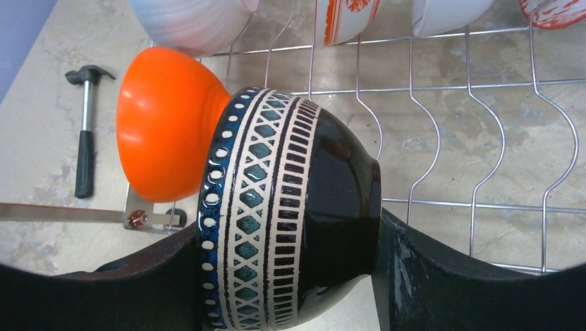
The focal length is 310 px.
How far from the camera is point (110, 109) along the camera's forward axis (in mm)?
378

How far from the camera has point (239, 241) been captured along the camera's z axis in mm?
94

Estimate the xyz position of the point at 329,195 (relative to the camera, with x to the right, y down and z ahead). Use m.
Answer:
(0.012, 0.010, 0.103)

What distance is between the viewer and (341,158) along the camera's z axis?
10.9 cm

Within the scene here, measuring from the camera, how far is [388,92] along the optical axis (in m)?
0.270

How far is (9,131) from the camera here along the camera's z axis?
1.424 feet

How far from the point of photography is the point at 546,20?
210mm

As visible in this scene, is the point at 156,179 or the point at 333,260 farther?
the point at 156,179

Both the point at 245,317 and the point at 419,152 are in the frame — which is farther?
the point at 419,152

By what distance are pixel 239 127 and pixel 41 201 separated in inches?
16.60

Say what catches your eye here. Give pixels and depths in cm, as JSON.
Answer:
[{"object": "teal-patterned bowl", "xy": [278, 207], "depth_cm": 9.5}, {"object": "orange bowl", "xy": [161, 129], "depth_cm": 17.8}]

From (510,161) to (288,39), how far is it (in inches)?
9.01

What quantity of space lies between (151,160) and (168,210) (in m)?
0.160

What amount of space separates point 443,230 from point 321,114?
0.585ft

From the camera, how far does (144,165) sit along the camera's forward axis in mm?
180

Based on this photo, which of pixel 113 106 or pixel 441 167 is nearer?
pixel 441 167

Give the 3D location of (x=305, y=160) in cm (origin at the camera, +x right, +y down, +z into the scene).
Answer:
(0.4, -0.1, 10.1)

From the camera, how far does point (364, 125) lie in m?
0.273
